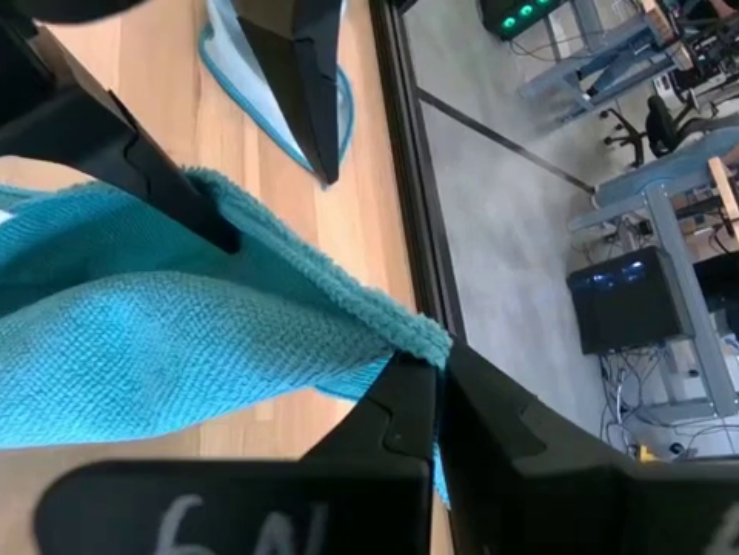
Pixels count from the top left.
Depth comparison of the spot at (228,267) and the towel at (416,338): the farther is the spot at (228,267).
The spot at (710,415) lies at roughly 99.7 in from the camera.
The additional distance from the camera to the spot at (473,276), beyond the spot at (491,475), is 79.8 in.
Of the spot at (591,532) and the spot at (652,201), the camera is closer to the spot at (591,532).
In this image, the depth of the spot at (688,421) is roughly 104.2 in.
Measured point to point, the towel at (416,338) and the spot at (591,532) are 2.3 in apart.
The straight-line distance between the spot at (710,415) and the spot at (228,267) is 120.7 in.
